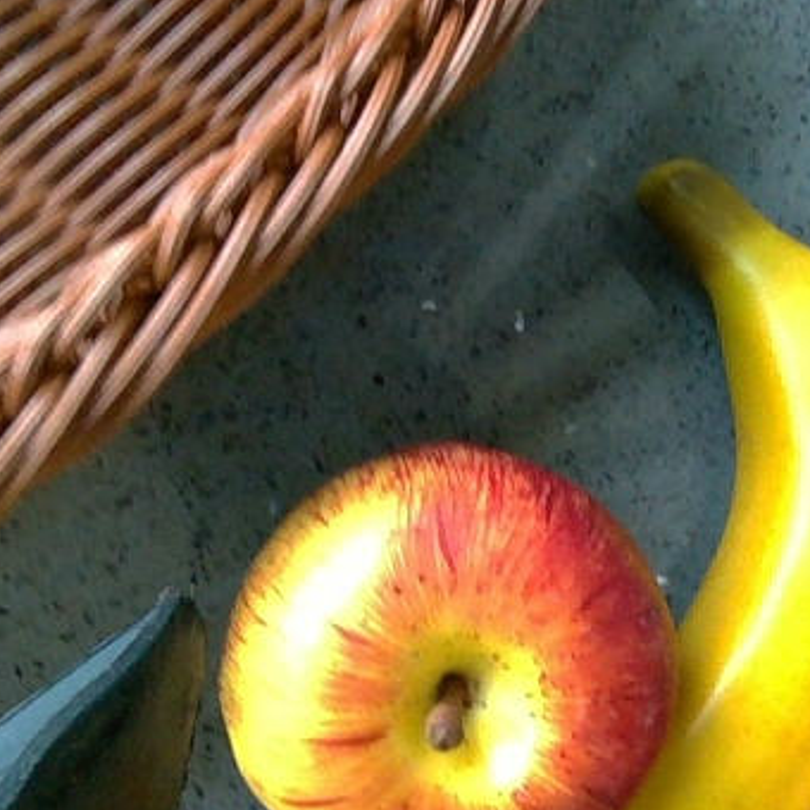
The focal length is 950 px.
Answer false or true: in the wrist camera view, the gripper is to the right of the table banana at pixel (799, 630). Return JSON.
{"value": "false"}
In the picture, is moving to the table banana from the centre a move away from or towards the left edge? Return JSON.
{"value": "away from"}
